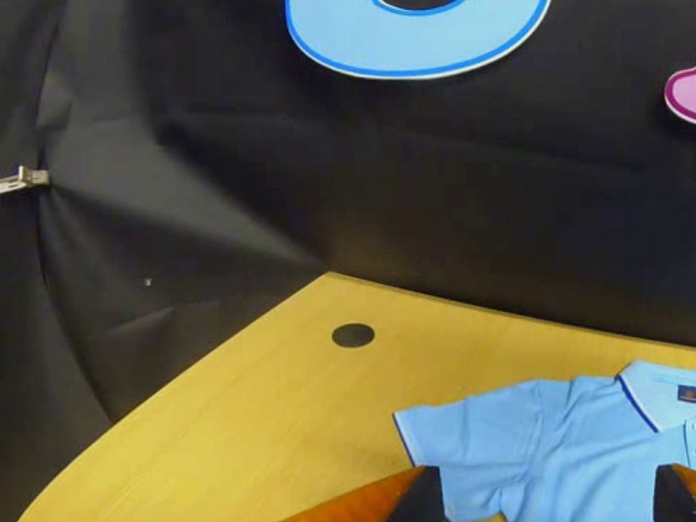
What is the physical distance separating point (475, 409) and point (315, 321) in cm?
25.4

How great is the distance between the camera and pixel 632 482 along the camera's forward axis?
0.900 feet

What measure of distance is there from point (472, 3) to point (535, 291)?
1.231 ft

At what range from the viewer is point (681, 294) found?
38.9cm

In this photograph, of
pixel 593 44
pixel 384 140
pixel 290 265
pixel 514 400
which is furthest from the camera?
pixel 290 265

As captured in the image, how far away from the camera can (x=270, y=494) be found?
33.9 centimetres

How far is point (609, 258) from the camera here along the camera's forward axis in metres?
0.415

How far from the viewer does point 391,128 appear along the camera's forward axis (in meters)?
0.452

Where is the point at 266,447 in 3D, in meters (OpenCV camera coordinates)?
(-0.094, 0.187, 0.394)

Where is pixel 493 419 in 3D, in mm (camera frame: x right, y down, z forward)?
(128, 172, 392)

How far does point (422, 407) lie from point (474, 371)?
3.23 inches

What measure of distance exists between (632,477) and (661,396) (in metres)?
0.130

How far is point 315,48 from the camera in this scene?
430mm

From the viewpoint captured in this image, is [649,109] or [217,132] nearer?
[649,109]

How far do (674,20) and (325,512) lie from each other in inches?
16.61

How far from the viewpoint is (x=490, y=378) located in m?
0.443

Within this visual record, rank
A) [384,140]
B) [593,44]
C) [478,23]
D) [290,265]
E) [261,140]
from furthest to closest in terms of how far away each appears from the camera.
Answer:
1. [290,265]
2. [261,140]
3. [384,140]
4. [478,23]
5. [593,44]

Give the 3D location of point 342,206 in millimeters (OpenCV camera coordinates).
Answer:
(-9, -76, 572)

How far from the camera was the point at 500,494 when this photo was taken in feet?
0.997

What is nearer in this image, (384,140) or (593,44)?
(593,44)

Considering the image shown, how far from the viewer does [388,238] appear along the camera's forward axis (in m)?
0.575

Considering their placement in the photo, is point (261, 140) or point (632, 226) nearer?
point (632, 226)

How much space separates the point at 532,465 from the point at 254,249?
50.6 centimetres
